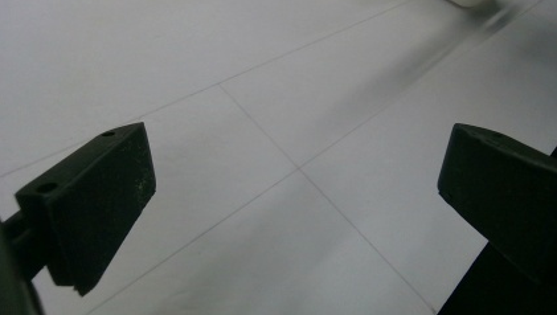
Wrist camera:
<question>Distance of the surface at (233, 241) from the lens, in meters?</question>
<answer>0.15m.</answer>
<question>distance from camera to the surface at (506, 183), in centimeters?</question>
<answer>6cm.</answer>
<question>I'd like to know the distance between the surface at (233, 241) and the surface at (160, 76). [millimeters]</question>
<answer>139mm.</answer>
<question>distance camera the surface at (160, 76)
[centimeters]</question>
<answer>22cm.</answer>
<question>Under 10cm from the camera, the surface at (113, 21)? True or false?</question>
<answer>False.</answer>
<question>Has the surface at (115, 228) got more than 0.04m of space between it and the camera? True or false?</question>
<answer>True.</answer>
